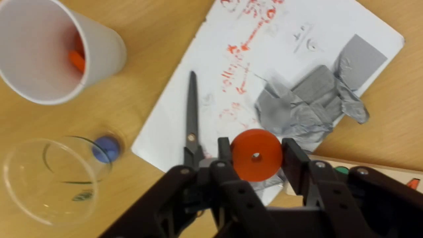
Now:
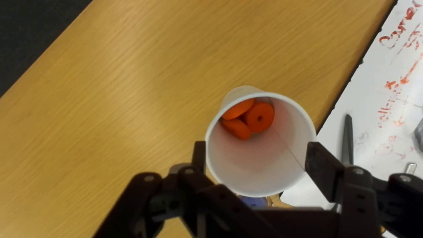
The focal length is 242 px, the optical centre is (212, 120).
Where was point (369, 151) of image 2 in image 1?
[214, 115]
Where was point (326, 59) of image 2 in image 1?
[175, 13]
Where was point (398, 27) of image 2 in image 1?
out of view
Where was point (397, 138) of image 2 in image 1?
[240, 107]
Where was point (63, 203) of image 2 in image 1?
out of view
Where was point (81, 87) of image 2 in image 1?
out of view
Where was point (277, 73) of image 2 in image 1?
[129, 18]
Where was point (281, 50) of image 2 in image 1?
out of view
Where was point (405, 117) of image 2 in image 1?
[247, 85]
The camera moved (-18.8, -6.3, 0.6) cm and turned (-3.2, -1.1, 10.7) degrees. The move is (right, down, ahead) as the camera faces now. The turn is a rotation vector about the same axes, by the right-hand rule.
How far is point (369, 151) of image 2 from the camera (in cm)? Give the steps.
Match in image 1: (214, 115)
Lens distortion: small
With the camera's turn undone = (214, 115) rotated by (3.2, 1.1, -10.7) degrees = (216, 101)
Disparity in x = 216 - 369 = -153 px
Pixels from centre = 216 - 212 = 4 px
Depth = (focal length × move right - pixels from centre × move ahead) / disparity = (242 × (-18.8) - 4 × 0.6) / (-153) = (-4549.6 - 2.4) / (-153) = -4552 / (-153) = 29.8 cm
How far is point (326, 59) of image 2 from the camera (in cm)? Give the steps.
Match in image 1: (175, 13)
Lens distortion: small
With the camera's turn undone = (175, 13) rotated by (3.2, 1.1, -10.7) degrees = (158, 6)
Disparity in x = 158 - 326 = -168 px
Pixels from centre = 158 - 212 = -54 px
Depth = (focal length × move right - pixels from centre × move ahead) / disparity = (242 × (-18.8) - (-54) × 0.6) / (-168) = (-4549.6 - (-32.4)) / (-168) = -4517.2 / (-168) = 26.9 cm
